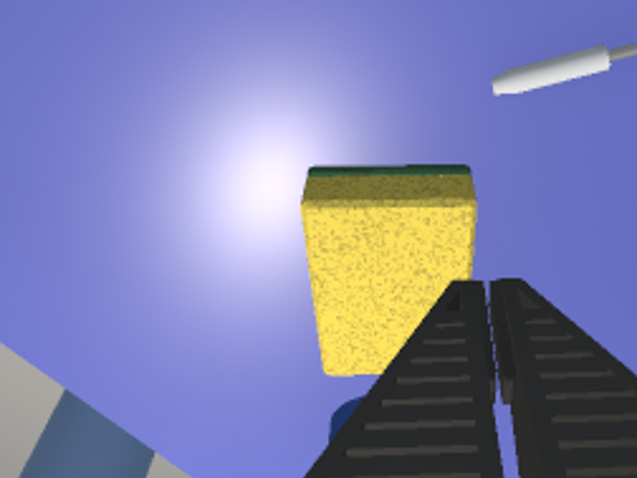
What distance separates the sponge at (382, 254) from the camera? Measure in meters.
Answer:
0.219
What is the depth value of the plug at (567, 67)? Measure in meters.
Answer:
0.180
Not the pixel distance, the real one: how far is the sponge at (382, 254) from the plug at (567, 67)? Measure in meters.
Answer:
0.092
